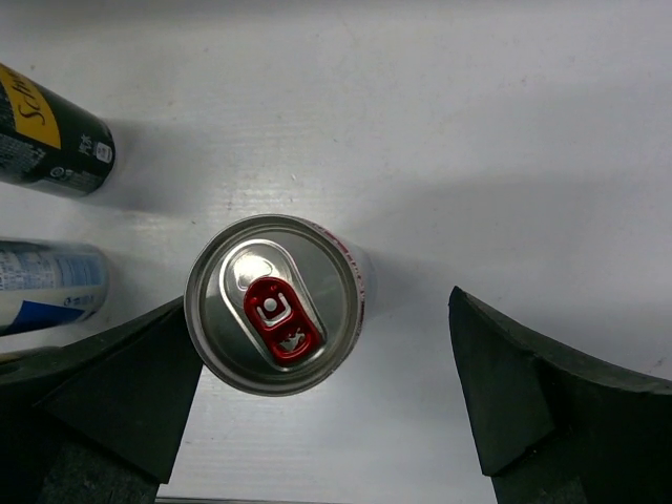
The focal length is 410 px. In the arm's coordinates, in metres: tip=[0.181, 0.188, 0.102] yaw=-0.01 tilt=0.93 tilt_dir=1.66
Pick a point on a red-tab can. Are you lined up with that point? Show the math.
Red-tab can: at (278, 289)
Where the gripper would land, going straight down: (329, 301)
Gap right in the image ≈ -0.007 m
Gap up in the image ≈ 0.006 m
Image right, in the arm's axes = (cos(yaw), sin(yaw)) = (cos(-0.01), sin(-0.01)) = (1.000, -0.010)
Image up, in the arm's axes = (-sin(yaw), cos(yaw)) = (0.010, 1.000)
Move = gap right × image right + gap up × image up = -0.007 × (1.000, -0.010) + 0.006 × (0.010, 1.000) = (-0.007, 0.006) m
New position = tip + move = (0.181, 0.188) + (-0.007, 0.006) = (0.174, 0.194) m
Distance to move = √((-0.007)² + 0.006²) = 0.009 m
Lined up (within 0.02 m)? 0.009 < 0.02, so yes
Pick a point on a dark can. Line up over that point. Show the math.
Dark can: at (57, 147)
Where the gripper would land, going straight down: (329, 301)
Gap right in the image ≈ -0.154 m
Gap up in the image ≈ 0.075 m
Image right, in the arm's axes = (cos(yaw), sin(yaw)) = (cos(-0.01), sin(-0.01)) = (1.000, -0.010)
Image up, in the arm's axes = (-sin(yaw), cos(yaw)) = (0.010, 1.000)
Move = gap right × image right + gap up × image up = -0.154 × (1.000, -0.010) + 0.075 × (0.010, 1.000) = (-0.153, 0.077) m
New position = tip + move = (0.181, 0.188) + (-0.153, 0.077) = (0.028, 0.265) m
Distance to move = √((-0.153)² + 0.077²) = 0.171 m
Lined up before the move (within 0.02 m)? 0.171 ≥ 0.02, so no
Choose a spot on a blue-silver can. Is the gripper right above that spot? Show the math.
Blue-silver can: at (55, 284)
Where the gripper would land, going straight down: (329, 301)
Gap right in the image ≈ -0.156 m
Gap up in the image ≈ 0.003 m
Image right, in the arm's axes = (cos(yaw), sin(yaw)) = (cos(-0.01), sin(-0.01)) = (1.000, -0.010)
Image up, in the arm's axes = (-sin(yaw), cos(yaw)) = (0.010, 1.000)
Move = gap right × image right + gap up × image up = -0.156 × (1.000, -0.010) + 0.003 × (0.010, 1.000) = (-0.156, 0.005) m
New position = tip + move = (0.181, 0.188) + (-0.156, 0.005) = (0.025, 0.193) m
Distance to move = √((-0.156)² + 0.005²) = 0.156 m
Lined up (within 0.02 m)? 0.156 ≥ 0.02, so no
